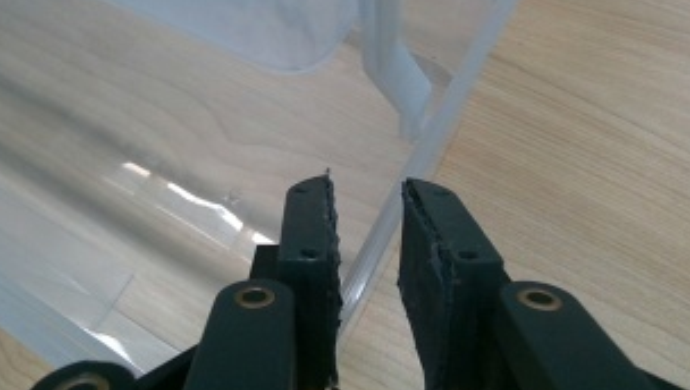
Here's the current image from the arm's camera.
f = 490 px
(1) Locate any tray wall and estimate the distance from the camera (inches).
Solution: (434, 132), 9.0 inches
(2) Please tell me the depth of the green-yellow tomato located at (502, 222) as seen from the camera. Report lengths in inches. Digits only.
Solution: not in this picture
